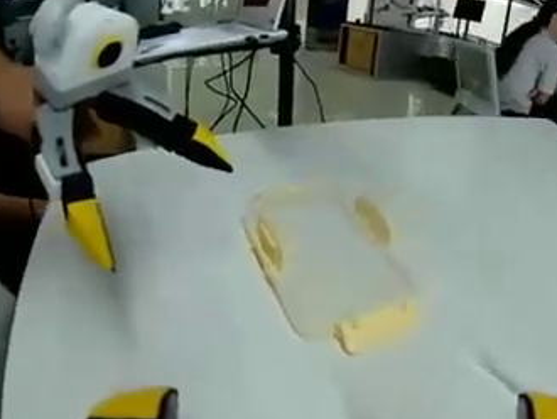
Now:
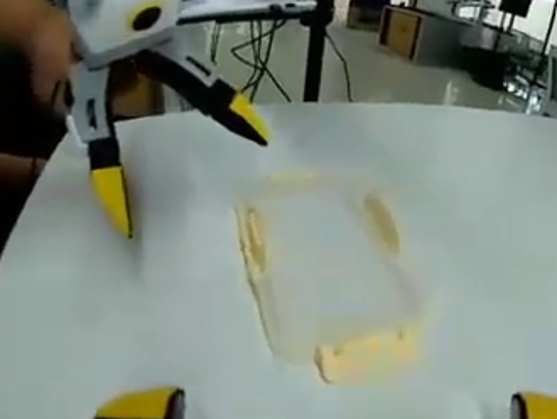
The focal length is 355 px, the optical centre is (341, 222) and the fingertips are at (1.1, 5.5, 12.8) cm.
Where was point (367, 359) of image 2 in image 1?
[380, 330]
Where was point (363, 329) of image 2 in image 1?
[371, 307]
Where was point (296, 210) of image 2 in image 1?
[295, 218]
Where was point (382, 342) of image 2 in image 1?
[389, 315]
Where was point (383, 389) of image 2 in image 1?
[397, 353]
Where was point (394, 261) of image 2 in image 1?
[388, 252]
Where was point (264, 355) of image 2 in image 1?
[289, 337]
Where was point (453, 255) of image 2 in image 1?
[439, 244]
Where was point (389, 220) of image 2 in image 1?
[380, 219]
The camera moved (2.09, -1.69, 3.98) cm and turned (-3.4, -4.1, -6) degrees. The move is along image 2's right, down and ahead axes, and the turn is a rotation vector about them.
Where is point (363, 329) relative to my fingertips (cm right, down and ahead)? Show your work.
Match in image 1: (371, 307)
Lens distortion: small
Corrected for the turn = (371, 307) rotated by (3.4, 4.1, 6) degrees = (388, 290)
Parallax in y = 290 - 329 = -39 px
Pixels from centre = 290 - 222 = 68 px
Depth = (focal length · move down - pixels from centre · move ahead) / parallax = (355 · (-1.69) - 68 · 3.98) / (-39) = (-599.95 - 270.64) / (-39) = -870.59 / (-39) = 22.3 cm
Right of the camera ≈ 1.4 cm
Down from the camera ≈ 7.0 cm
Offset = (right, down, depth) - fingertips = (1.4, 7.0, 22.3) - (1.1, 5.5, 12.8) = (0.3, 1.5, 9.5) cm
If I closed now, would that point be between the fingertips? no
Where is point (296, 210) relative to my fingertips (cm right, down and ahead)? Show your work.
Match in image 1: (295, 218)
Lens distortion: small
Corrected for the turn = (295, 218) rotated by (3.4, 4.1, 6) degrees = (322, 194)
Parallax in x = 322 - 296 = 26 px
Pixels from centre = 322 - 341 = -19 px
Depth = (focal length · move right - pixels from centre · move ahead) / parallax = (355 · 2.09 - (-19) · 3.98) / 26 = (741.95 - (-75.62)) / 26 = 817.57 / 26 = 31.4 cm
Right of the camera = (x - centre x) · depth / focal length = (296 - 341) · 31.4 / 355 = -4.0 cm
Down from the camera = (y - centre y) · depth / focal length = (210 - 222) · 31.4 / 355 = -1.1 cm
Offset = (right, down, depth) - fingertips = (-4.0, -1.1, 31.4) - (1.1, 5.5, 12.8) = (-5.1, -6.6, 18.6) cm
If I closed now, would that point be between the fingertips? no
